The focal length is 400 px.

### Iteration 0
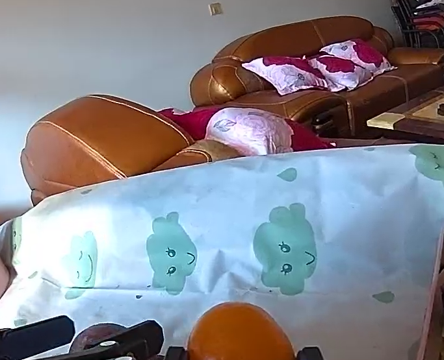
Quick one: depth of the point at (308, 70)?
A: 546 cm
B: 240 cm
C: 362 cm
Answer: B
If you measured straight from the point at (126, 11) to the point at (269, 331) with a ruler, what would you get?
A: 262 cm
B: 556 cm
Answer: A

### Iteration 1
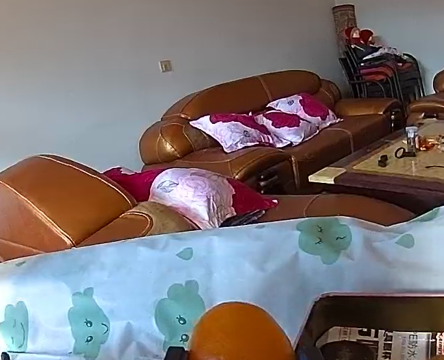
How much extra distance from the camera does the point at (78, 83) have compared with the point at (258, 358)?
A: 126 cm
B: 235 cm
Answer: B
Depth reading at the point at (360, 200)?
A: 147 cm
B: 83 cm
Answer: A
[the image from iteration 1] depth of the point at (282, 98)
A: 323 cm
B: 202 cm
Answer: A
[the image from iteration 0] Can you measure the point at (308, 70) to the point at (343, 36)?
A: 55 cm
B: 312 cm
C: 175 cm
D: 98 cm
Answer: D
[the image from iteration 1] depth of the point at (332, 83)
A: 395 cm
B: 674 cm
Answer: A
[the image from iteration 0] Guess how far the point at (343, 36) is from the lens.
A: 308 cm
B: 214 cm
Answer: A
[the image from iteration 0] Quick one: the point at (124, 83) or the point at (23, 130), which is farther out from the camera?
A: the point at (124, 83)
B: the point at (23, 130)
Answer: A
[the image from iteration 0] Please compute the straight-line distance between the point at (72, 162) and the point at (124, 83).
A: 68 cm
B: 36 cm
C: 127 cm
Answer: C
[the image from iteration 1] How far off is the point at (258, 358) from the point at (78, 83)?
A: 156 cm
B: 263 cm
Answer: B
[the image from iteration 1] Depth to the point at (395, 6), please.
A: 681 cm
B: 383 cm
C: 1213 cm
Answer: B
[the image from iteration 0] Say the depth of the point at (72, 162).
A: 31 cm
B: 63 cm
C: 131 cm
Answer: C
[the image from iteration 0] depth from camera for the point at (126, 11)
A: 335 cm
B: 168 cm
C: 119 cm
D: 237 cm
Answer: D
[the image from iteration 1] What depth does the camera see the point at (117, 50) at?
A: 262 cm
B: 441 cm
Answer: A
